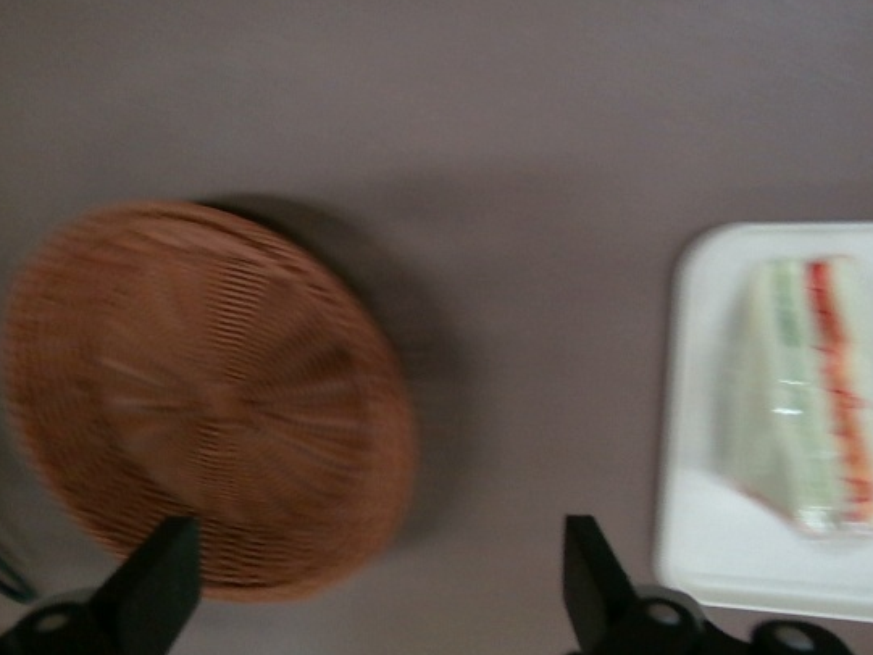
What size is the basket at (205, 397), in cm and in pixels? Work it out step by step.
Physical size ~ 28.9 cm
Edge pixels: (83, 216), (334, 581)
Size in pixels = sqrt((334 - 83)**2 + (581 - 216)**2) = 443 px
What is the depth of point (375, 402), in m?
0.39
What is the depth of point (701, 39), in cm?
32.9
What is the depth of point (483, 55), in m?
0.35
